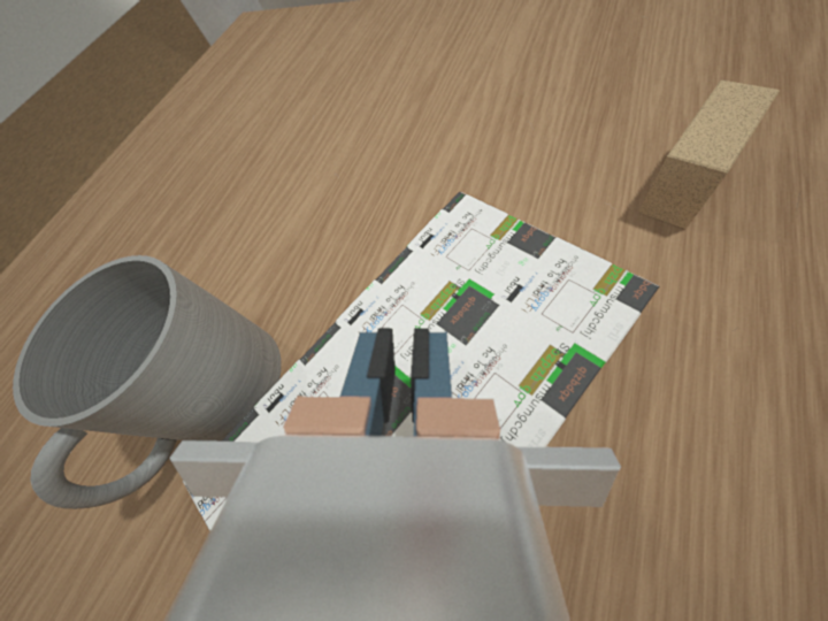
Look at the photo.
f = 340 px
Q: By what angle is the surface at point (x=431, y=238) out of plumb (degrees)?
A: 90 deg
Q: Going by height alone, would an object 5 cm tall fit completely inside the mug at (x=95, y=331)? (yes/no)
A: yes
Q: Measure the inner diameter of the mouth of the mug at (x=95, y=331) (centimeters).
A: 8 cm
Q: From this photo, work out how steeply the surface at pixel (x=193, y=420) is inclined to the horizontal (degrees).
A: 89 deg
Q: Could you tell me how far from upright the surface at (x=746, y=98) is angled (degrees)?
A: 90 deg
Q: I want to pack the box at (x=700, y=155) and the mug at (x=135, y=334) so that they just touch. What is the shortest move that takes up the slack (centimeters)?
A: 25 cm
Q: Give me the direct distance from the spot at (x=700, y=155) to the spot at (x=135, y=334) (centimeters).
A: 33 cm
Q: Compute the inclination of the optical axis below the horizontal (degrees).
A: 61 deg
